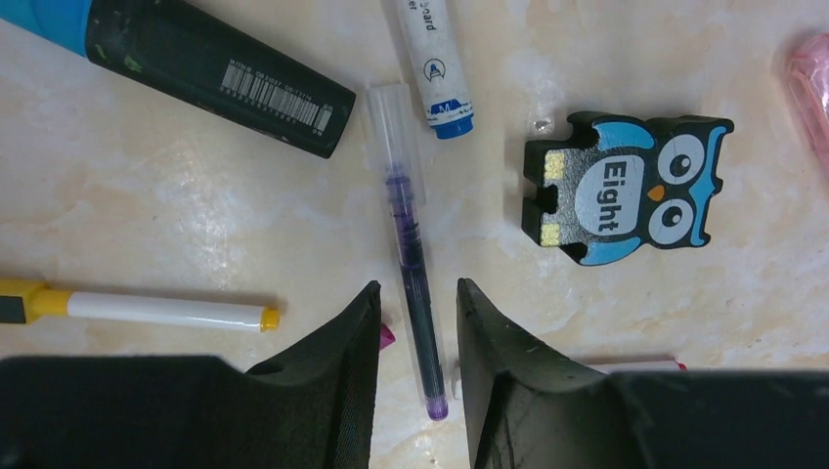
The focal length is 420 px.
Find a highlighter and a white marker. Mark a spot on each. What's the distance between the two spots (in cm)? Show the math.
Highlighter: pixel (153, 39), depth: about 11.7 cm
White marker: pixel (453, 105), depth: about 13.4 cm
Difference in the image plane: about 8.6 cm
Depth difference = 13.4 - 11.7 = 1.7 cm
Total distance = sqrt(difference in the image plane^2 + depth difference^2) = sqrt(8.6^2 + 1.7^2) = 8.8 cm
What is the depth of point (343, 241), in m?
0.16
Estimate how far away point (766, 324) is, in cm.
20.2
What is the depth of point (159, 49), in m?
0.12
